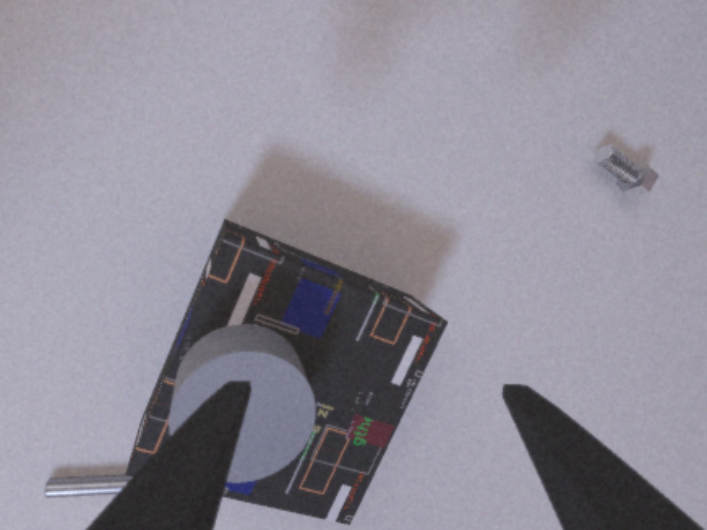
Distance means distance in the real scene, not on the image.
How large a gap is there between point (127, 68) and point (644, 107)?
0.945 feet

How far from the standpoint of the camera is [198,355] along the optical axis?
0.18 meters

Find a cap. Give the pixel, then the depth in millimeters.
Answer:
(271, 399), 184 millimeters

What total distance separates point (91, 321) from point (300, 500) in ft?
0.45

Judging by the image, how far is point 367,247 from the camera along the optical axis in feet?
0.88

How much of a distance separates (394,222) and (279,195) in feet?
0.21

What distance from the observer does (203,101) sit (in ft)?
0.75

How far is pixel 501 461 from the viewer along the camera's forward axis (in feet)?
1.07

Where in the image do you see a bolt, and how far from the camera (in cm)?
(626, 170), 28.4 cm

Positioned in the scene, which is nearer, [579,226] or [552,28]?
[552,28]

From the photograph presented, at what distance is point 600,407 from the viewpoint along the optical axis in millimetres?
338

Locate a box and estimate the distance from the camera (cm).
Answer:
[336, 349], 22.1 cm

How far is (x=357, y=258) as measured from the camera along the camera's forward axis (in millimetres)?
267

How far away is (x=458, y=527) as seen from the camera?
1.075 feet

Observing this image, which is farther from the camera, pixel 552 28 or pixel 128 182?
pixel 552 28

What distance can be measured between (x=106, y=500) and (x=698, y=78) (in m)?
0.42

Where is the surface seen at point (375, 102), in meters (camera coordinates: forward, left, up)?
(0.251, -0.011, 0.084)

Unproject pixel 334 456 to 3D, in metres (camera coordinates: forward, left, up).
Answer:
(0.233, 0.009, -0.093)

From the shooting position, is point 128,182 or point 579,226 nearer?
point 128,182

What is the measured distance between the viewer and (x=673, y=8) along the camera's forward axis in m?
0.29
